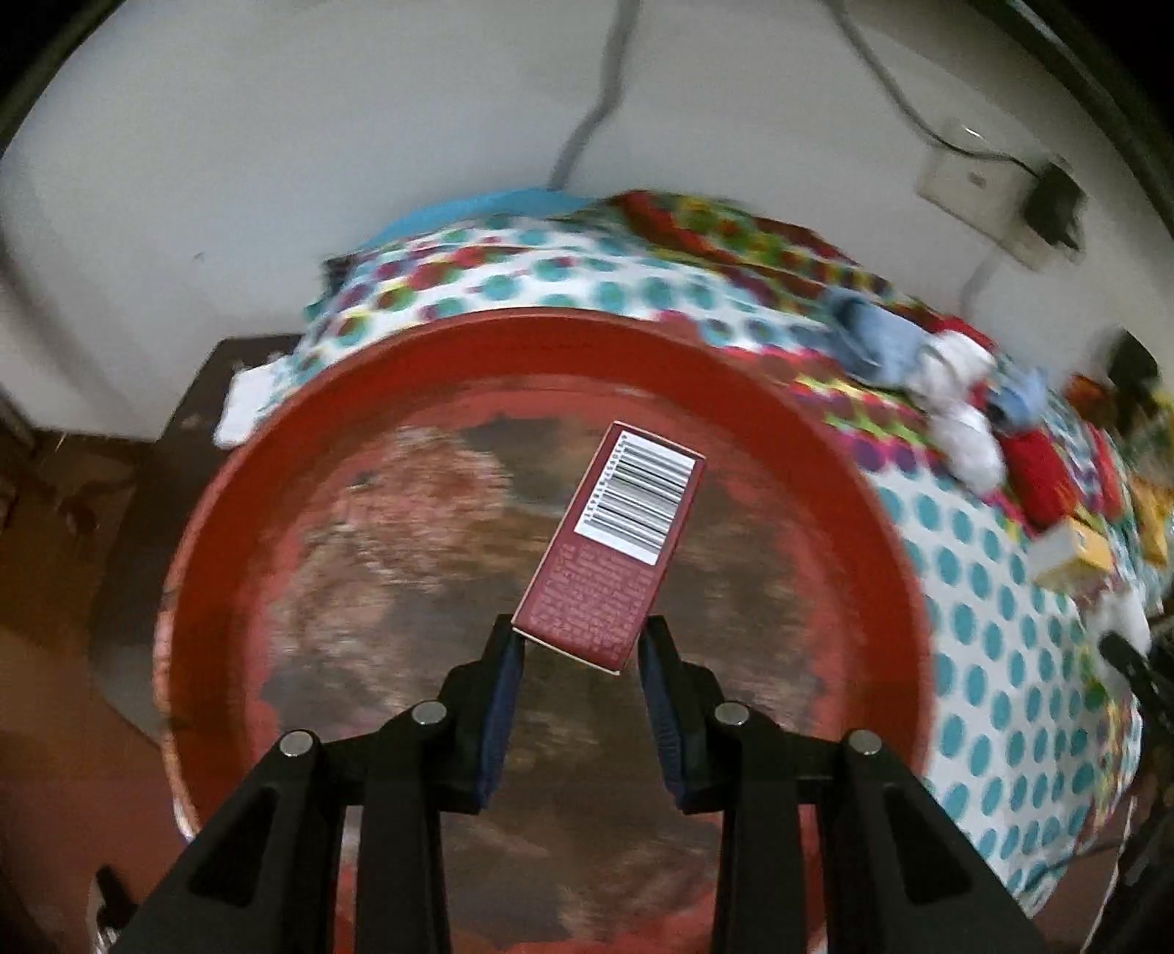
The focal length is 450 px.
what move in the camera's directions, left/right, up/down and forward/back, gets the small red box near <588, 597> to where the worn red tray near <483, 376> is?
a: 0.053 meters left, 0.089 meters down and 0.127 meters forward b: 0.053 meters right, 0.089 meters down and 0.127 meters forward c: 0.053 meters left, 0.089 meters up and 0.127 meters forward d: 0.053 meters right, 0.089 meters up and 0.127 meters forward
c: 0.053 meters left, 0.089 meters up and 0.127 meters forward
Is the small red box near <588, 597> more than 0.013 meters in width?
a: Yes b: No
a: Yes
